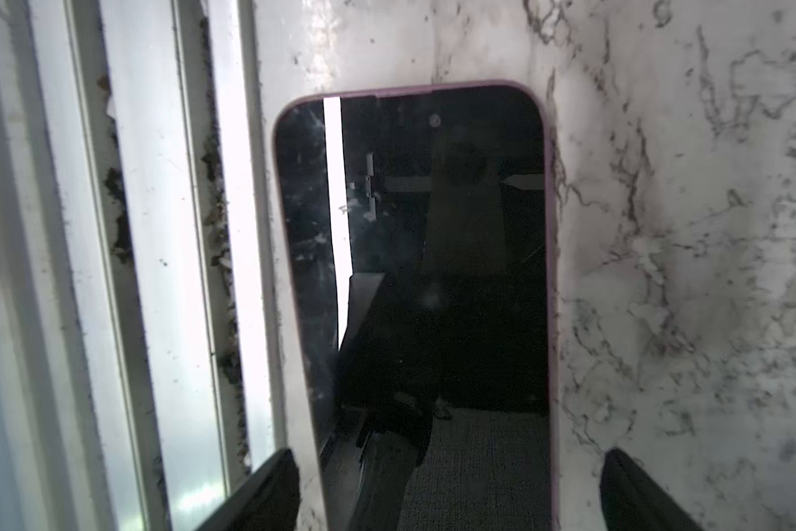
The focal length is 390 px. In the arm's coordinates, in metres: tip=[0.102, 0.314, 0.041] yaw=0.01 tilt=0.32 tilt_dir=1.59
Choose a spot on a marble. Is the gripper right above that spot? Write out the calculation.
Marble: at (722, 50)
Going straight down, the gripper lands at: (448, 420)
Gap right in the image ≈ 0.074 m
Gap up in the image ≈ 0.098 m
Image right, in the arm's axes = (cos(yaw), sin(yaw)) = (cos(0.01), sin(0.01)) = (1.000, 0.010)
Image up, in the arm's axes = (-sin(yaw), cos(yaw)) = (-0.010, 1.000)
Move = gap right · image right + gap up · image up = 0.074 · (1.000, 0.010) + 0.098 · (-0.010, 1.000) = (0.073, 0.099) m
Goal = tip + move = (0.102, 0.314) + (0.073, 0.099) = (0.175, 0.413) m
Distance to move = √(0.073² + 0.099²) = 0.123 m
Lined up (within 0.02 m)? 0.123 ≥ 0.02, so no
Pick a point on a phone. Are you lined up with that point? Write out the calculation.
Phone: at (416, 171)
Going straight down, the gripper lands at: (448, 420)
Gap right in the image ≈ -0.008 m
Gap up in the image ≈ 0.068 m
Image right, in the arm's axes = (cos(yaw), sin(yaw)) = (cos(0.01), sin(0.01)) = (1.000, 0.010)
Image up, in the arm's axes = (-sin(yaw), cos(yaw)) = (-0.010, 1.000)
Move = gap right · image right + gap up · image up = -0.008 · (1.000, 0.010) + 0.068 · (-0.010, 1.000) = (-0.009, 0.068) m
Goal = tip + move = (0.102, 0.314) + (-0.009, 0.068) = (0.093, 0.382) m
Distance to move = √((-0.009)² + 0.068²) = 0.069 m
Lined up (within 0.02 m)? 0.069 ≥ 0.02, so no
